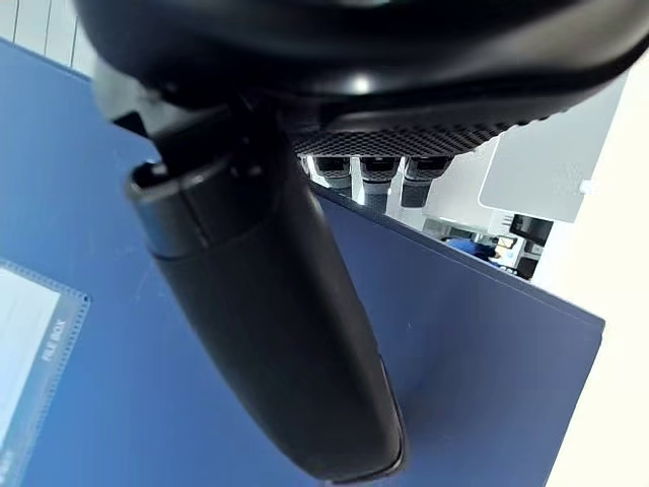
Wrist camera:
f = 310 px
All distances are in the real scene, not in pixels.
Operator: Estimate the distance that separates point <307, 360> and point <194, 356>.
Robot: 5.3 centimeters
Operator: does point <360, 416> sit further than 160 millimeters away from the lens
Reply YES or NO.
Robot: NO
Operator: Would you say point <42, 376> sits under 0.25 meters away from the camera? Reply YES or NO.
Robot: YES
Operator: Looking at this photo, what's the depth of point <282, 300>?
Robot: 6.2 centimeters
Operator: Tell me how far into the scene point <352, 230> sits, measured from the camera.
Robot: 11.9 centimeters
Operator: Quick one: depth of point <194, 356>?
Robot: 10.1 centimeters
